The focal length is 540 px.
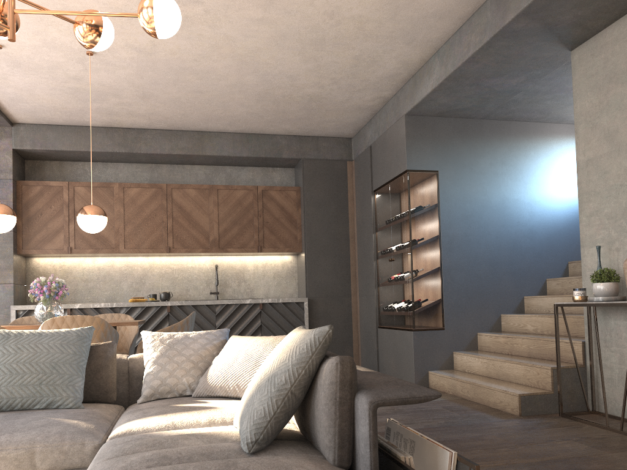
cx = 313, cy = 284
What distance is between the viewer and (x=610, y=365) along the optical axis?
152 inches

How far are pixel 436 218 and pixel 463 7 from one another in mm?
2021

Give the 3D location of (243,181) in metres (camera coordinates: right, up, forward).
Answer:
(-0.94, 1.39, 7.28)

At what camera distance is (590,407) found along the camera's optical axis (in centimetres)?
405

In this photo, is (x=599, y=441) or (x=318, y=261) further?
(x=318, y=261)

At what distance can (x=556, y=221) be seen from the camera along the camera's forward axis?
5827 mm

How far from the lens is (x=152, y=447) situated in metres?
1.89

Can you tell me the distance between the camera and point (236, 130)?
6.70 m

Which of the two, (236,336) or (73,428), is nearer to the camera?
(73,428)

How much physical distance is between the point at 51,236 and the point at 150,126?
1.75m

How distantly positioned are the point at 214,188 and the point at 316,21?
3.04 meters

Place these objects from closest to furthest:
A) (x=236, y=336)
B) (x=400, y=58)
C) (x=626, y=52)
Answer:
(x=236, y=336) < (x=626, y=52) < (x=400, y=58)

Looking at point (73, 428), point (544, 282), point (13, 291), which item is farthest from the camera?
point (13, 291)

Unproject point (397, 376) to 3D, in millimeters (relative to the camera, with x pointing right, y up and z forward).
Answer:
(899, -991, 5813)

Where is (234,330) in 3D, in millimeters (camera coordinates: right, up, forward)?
(-962, -565, 6610)

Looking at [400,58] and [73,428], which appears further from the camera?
[400,58]

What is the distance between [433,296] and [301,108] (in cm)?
254

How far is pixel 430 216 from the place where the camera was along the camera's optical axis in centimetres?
549

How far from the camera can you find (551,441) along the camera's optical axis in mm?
3221

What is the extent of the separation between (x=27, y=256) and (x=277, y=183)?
327cm

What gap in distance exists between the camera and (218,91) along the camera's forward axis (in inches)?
216

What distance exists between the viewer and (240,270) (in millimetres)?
7222

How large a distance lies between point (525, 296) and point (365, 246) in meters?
1.97
